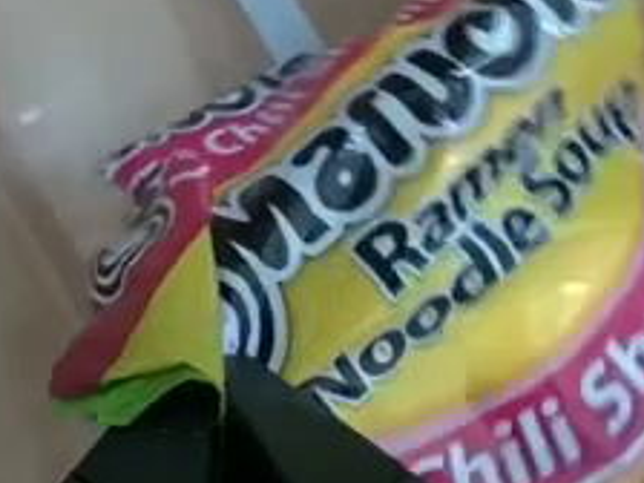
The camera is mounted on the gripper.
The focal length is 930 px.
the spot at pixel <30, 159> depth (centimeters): 18
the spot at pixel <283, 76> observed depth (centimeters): 14
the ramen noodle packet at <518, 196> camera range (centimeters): 13
